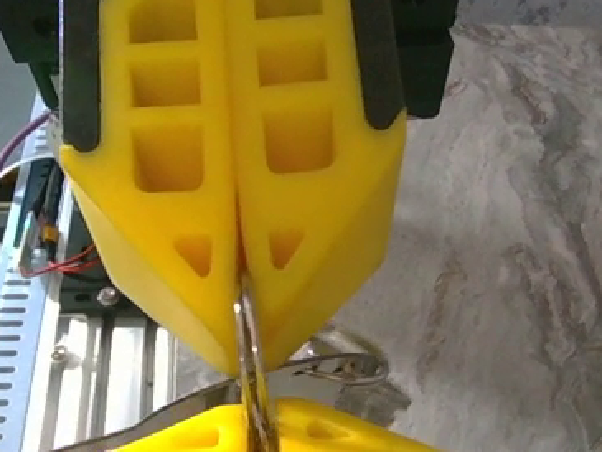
distance camera to the point at 81,294: 17.6 inches.
measured depth of the point at 383,93: 3.7 inches.
camera-to-point at 498,80 distance: 26.0 inches.
distance from the point at 48,251 to the point at 508,343: 13.4 inches.
distance the point at 597,335 to the point at 81,294: 14.8 inches.
the point at 482,446 distance from lens: 17.0 inches.
sensor-to-point at 48,251 distance: 18.2 inches.
measured distance the point at 498,80 to the point at 482,446: 15.0 inches.
